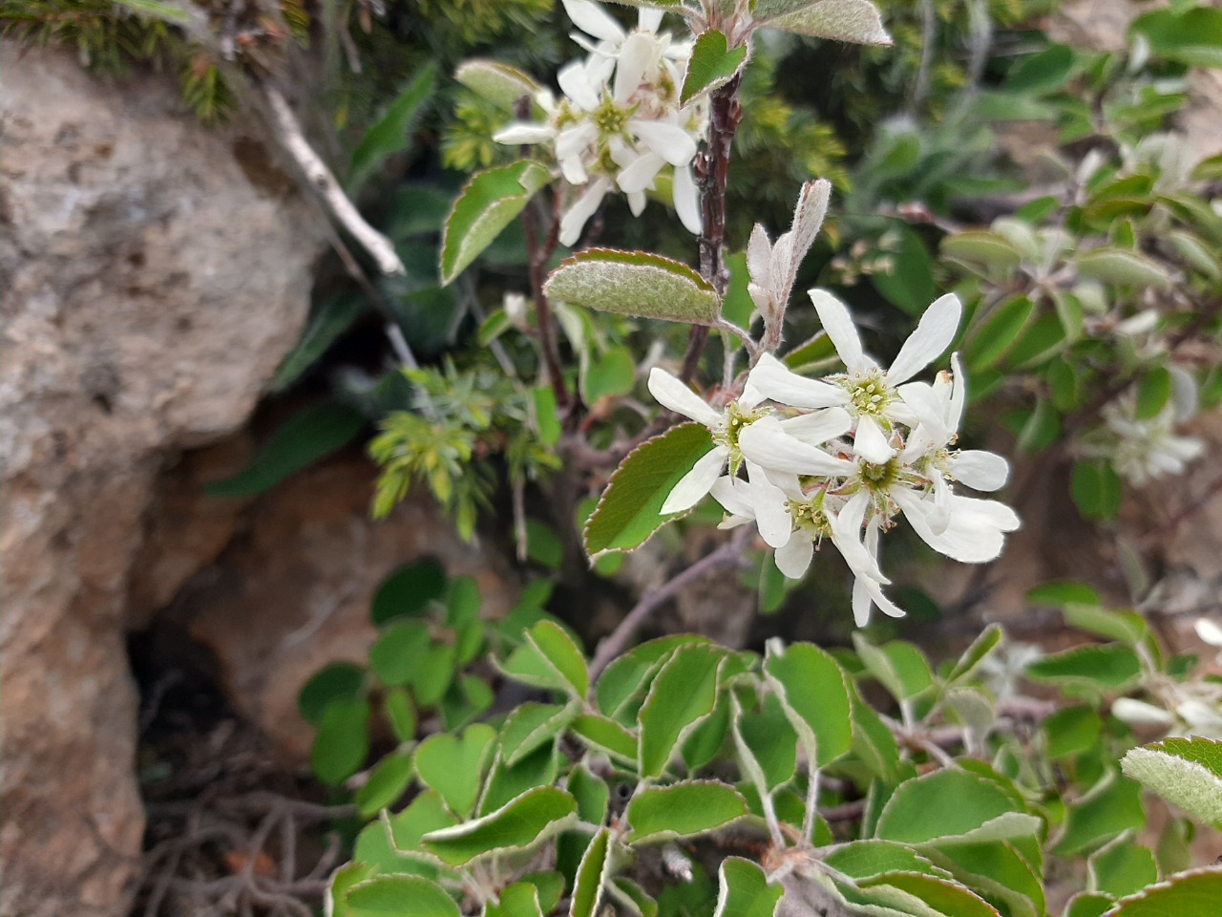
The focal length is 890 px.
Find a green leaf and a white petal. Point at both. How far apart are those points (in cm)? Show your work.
Green leaf: pixel (634, 287), depth ≈ 12.5 cm
White petal: pixel (787, 451), depth ≈ 11.7 cm
Gap across the image ≈ 3.1 cm
Depth gap = 12.5 − 11.7 = 0.8 cm
Straight-line distance = √(gap across the image² + depth gap²) = √(3.1² + 0.8²) = 3.2 cm
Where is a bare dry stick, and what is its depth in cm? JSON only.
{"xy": [328, 183], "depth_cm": 19.9}
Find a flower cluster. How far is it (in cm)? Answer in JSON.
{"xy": [847, 455], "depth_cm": 13.0}
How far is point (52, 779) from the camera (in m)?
0.214
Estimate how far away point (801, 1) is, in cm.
12.6
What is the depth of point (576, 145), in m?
0.153
